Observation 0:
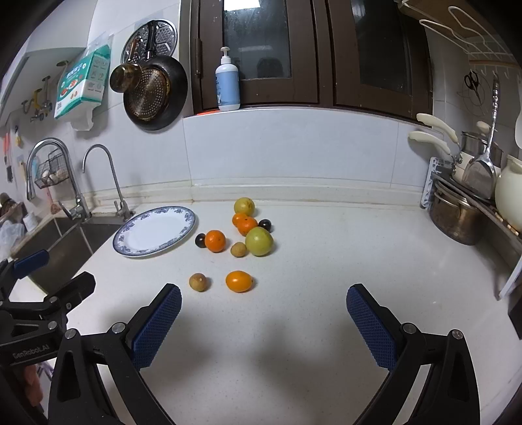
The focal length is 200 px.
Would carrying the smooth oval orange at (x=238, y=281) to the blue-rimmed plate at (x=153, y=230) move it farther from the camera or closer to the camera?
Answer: Farther
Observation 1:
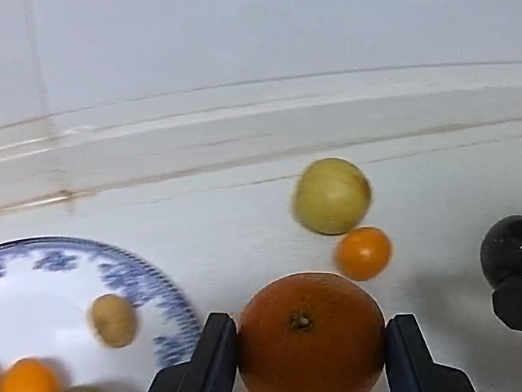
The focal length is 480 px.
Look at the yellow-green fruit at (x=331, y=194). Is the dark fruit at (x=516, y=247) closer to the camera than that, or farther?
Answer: Closer
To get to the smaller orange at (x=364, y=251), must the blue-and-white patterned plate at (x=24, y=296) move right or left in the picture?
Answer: Right
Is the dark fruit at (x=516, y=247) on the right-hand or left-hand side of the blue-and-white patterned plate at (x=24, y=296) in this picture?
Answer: Right
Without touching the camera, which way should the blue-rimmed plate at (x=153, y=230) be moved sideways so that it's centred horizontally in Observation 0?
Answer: Right
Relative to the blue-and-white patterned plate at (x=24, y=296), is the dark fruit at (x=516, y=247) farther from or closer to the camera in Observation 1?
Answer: Closer
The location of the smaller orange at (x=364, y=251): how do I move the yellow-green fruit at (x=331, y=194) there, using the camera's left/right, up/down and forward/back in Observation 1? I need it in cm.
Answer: 1.9 centimeters to the right, 3.3 centimeters down and 1.8 centimeters back
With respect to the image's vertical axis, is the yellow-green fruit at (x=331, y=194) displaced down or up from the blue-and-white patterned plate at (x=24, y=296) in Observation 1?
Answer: Up
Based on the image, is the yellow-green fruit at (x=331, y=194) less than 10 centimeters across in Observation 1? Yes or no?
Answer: Yes
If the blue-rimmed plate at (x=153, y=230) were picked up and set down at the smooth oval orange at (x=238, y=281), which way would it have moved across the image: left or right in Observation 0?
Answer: Right
